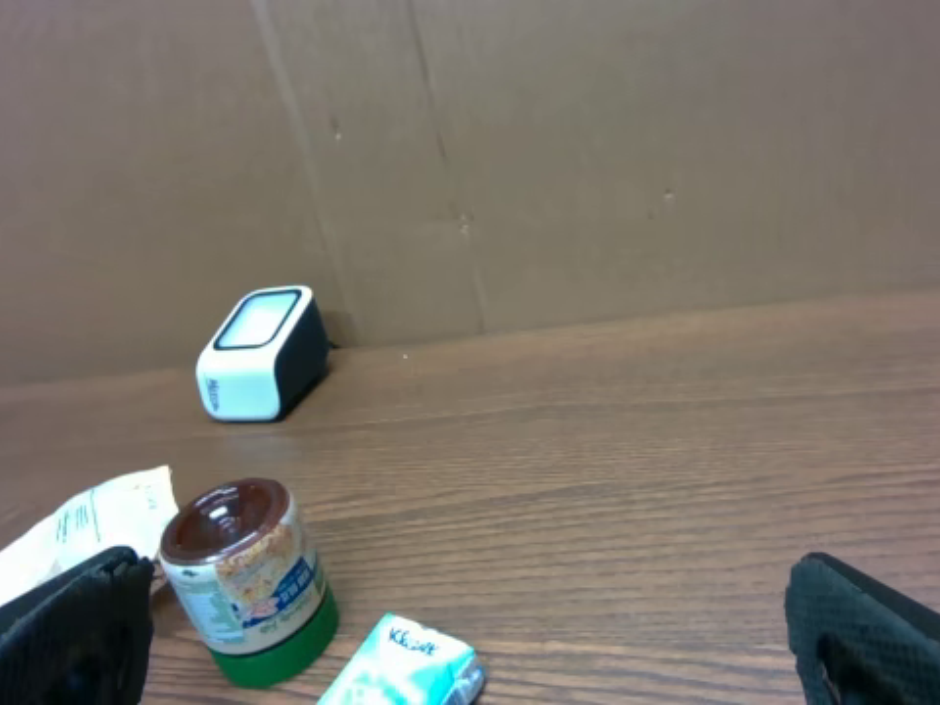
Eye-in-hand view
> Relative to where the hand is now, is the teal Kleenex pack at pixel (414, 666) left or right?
Left
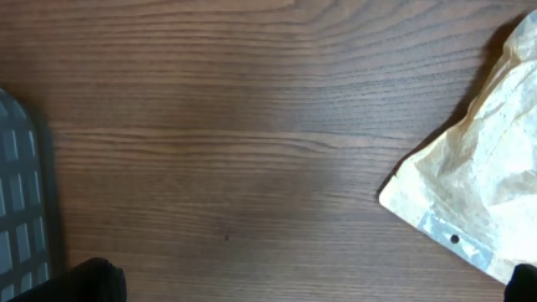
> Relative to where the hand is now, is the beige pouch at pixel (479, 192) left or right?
Right
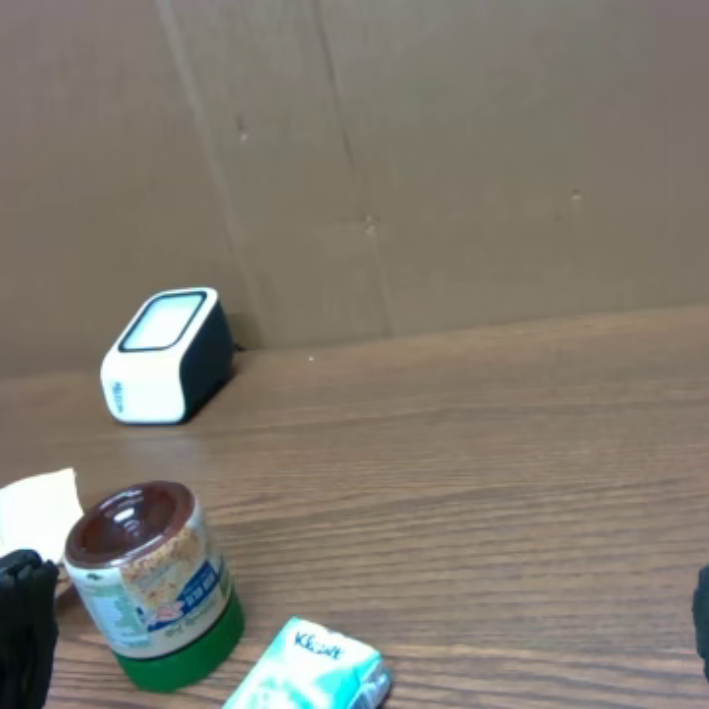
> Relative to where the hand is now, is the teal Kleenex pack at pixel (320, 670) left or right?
Left
